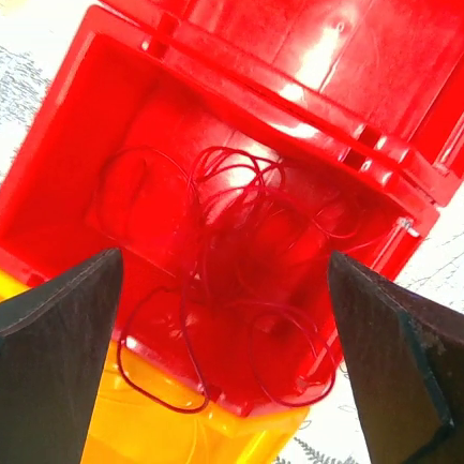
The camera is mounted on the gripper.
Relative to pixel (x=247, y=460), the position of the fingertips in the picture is higher.
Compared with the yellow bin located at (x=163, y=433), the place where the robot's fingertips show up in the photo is higher.
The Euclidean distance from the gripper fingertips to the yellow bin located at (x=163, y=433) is 6.8 inches.
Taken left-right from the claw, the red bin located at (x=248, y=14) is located 0.4 inches right.
